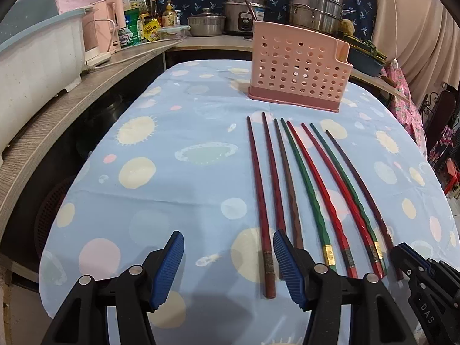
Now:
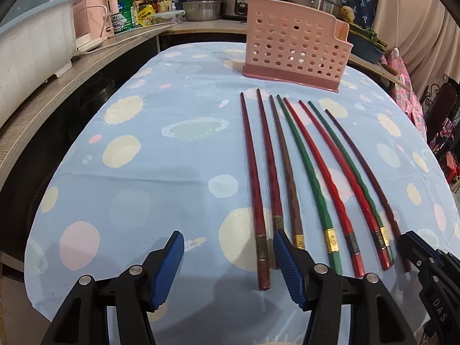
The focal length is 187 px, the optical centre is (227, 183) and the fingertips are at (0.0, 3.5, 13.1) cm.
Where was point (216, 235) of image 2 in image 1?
[228, 252]
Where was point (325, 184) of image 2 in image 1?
[324, 204]
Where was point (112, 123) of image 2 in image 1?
[125, 143]
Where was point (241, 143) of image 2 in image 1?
[249, 168]
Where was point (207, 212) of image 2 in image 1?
[220, 232]
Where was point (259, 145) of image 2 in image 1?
[265, 169]
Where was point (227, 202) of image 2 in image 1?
[237, 223]
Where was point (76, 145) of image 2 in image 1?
[90, 163]
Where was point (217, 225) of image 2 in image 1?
[229, 244]
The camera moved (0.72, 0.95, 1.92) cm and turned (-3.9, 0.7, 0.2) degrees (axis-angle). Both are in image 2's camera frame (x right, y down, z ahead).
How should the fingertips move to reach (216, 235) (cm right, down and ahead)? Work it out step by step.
Same point in image 1: (228, 252)
Lens distortion: small
Without the rotation = (228, 252) rotated by (3.9, -0.7, -0.2) degrees = (226, 238)
Disparity in x = 226 - 216 = 10 px
Pixels from centre = 226 - 227 = -1 px
Depth = (focal length × move right - pixels from centre × move ahead) / disparity = (187 × 0.72 - (-1) × 1.92) / 10 = (134.64 - (-1.92)) / 10 = 136.56 / 10 = 13.7 cm
Right of the camera = (x - centre x) × depth / focal length = (216 - 227) × 13.7 / 187 = -0.8 cm
Down from the camera = (y - centre y) × depth / focal length = (235 - 183) × 13.7 / 187 = 3.8 cm
Offset = (right, down, depth) - fingertips = (-0.8, 3.8, 13.7) - (0.0, 3.5, 13.1) = (-0.8, 0.3, 0.6) cm
Between the fingers? maybe
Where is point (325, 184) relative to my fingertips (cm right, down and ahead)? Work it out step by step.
Same point in image 1: (324, 204)
Lens distortion: too large to triangulate
Depth ≈ 16.1 cm
Right of the camera ≈ 9.4 cm
Down from the camera ≈ 0.1 cm
Offset = (right, down, depth) - fingertips = (9.4, 0.1, 16.1) - (0.0, 3.5, 13.1) = (9.4, -3.4, 3.0) cm
Between the fingers? no
